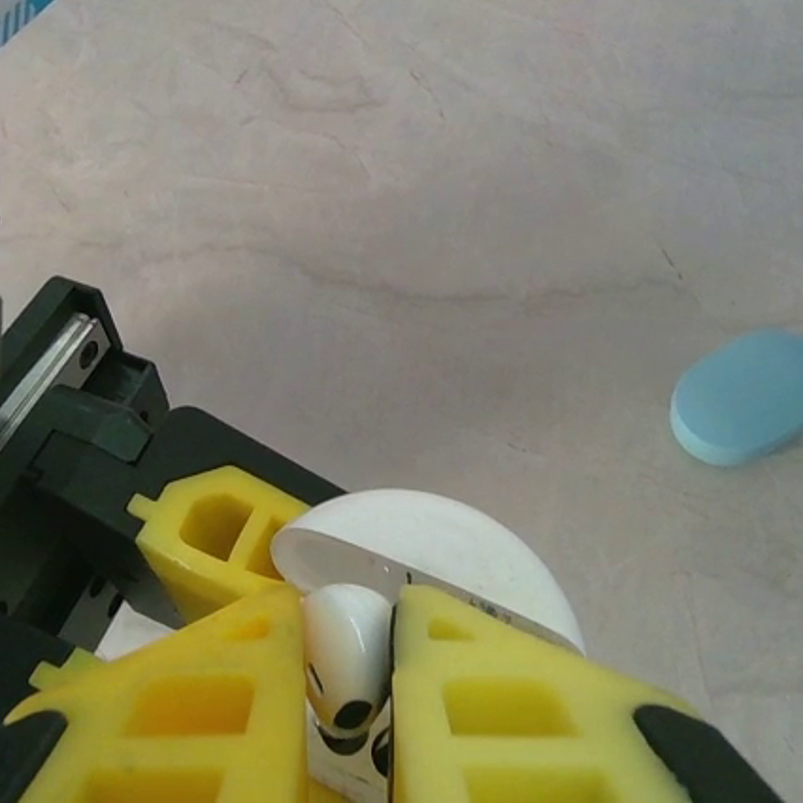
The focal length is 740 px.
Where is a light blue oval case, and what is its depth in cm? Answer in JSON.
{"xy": [749, 396], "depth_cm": 27.7}
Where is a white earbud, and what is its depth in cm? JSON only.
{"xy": [347, 619], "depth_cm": 8.2}
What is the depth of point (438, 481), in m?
0.32
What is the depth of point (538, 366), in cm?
33.2
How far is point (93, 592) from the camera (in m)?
0.15
